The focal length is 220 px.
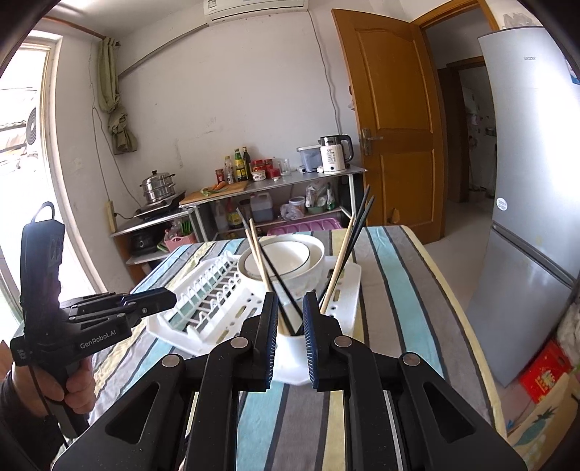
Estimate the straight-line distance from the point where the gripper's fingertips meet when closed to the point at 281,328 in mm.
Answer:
144

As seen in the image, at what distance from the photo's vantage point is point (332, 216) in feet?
5.644

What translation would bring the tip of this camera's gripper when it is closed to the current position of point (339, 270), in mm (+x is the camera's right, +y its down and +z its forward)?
(56, -6, 115)

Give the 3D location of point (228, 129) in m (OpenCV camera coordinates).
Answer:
(-0.460, -0.880, 1.529)

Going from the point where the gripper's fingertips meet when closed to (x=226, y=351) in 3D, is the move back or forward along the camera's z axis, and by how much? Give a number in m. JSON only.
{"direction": "back", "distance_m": 0.058}

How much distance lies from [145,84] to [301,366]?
2.184 m

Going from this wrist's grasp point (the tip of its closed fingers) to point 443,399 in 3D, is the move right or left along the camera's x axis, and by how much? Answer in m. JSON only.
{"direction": "right", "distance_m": 0.049}

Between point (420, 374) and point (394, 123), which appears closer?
point (420, 374)

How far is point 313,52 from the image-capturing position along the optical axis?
1.292m

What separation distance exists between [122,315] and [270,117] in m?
1.725

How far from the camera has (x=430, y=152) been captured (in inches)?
53.88

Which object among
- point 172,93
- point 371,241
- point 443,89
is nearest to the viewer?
point 371,241

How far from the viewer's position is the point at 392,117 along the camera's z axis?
1242 millimetres

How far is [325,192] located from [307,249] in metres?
1.356

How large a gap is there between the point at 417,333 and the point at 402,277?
143mm

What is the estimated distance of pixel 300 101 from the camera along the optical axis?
1.483 metres

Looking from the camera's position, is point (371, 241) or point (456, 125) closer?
point (371, 241)

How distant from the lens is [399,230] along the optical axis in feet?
1.835

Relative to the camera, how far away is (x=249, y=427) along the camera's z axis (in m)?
0.191

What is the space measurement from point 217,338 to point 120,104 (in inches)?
83.21

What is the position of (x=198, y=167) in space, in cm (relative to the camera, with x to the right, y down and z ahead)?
(-71.9, -60.4, 162.3)

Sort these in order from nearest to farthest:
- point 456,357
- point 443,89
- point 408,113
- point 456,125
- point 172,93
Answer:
point 456,357 → point 408,113 → point 172,93 → point 443,89 → point 456,125

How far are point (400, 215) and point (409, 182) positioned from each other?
0.884 feet

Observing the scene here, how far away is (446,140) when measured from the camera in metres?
1.354

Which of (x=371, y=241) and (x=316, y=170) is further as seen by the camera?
(x=316, y=170)

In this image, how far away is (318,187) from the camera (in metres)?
1.531

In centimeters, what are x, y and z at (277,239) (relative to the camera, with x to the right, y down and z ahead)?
(-2.3, -0.7, 45.1)
